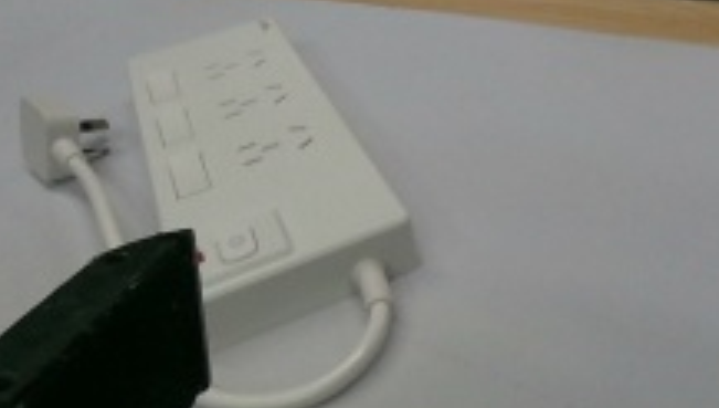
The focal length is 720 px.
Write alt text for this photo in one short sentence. A white power strip with its cord and plug lies on a pale surface, with a dark gripper part in the foreground.
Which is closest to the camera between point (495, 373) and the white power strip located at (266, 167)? point (495, 373)
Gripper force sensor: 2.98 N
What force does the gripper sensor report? 2.98 N
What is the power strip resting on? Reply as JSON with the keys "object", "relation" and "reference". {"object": "power strip", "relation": "on", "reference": "pale grey surface"}
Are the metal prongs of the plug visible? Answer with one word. Yes
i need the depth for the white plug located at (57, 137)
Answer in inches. 14.1 inches
